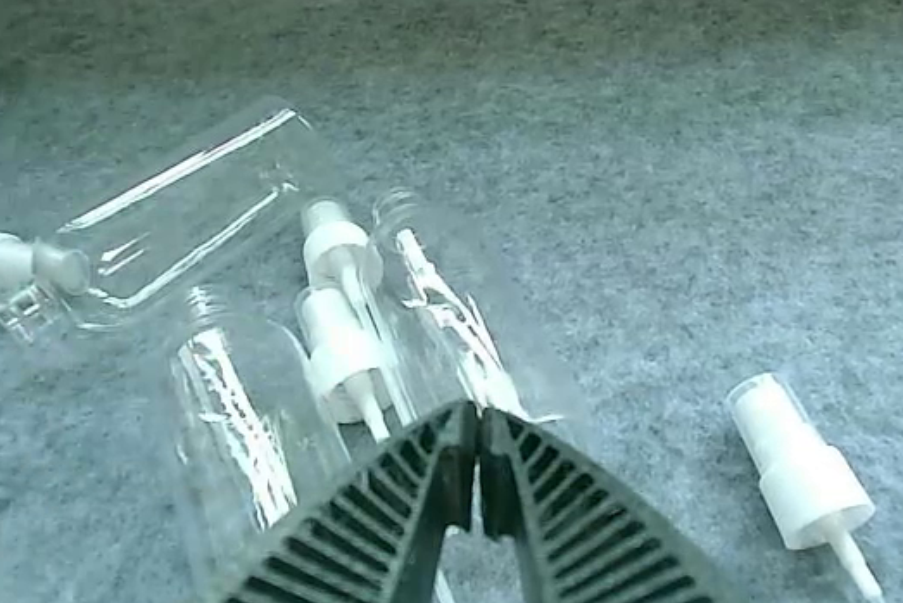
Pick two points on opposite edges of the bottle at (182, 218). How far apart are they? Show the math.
Actual span ≈ 12.7 cm
Edge pixels: (9, 330), (315, 134)
Span in pixels = √((315 − 9)² + (330 − 134)²) = 363 px
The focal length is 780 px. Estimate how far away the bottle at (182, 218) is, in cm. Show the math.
Depth = focal length × actual span ÷ span in pixels = 780 × 12.7 ÷ 363 = 27.3 cm
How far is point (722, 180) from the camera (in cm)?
28.9
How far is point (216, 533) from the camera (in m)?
0.20
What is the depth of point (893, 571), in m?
0.19
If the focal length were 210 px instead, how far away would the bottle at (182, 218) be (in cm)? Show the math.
Depth = focal length × actual span ÷ span in pixels = 210 × 12.7 ÷ 363 = 7.3 cm
